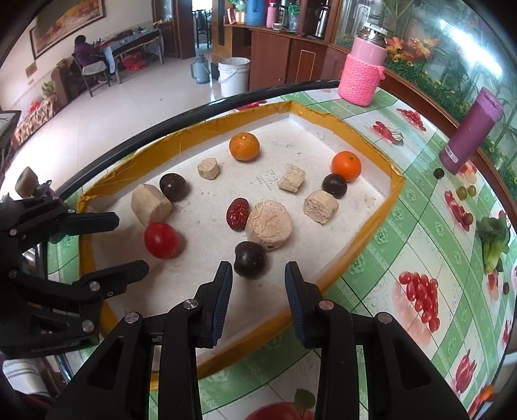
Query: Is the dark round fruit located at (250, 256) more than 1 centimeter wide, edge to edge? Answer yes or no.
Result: yes
